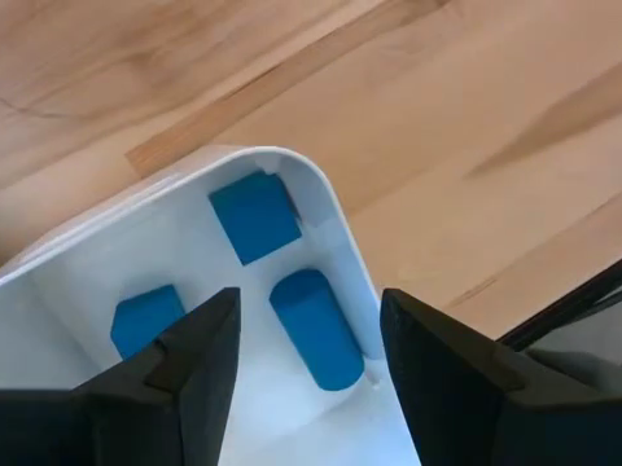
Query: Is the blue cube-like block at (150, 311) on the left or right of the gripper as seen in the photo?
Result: Left
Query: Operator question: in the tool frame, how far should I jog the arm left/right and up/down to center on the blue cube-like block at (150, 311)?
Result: Left 7.1 centimeters, down 4.6 centimeters
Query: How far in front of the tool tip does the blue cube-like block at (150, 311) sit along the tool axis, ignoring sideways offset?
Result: Approximately 7.8 centimeters
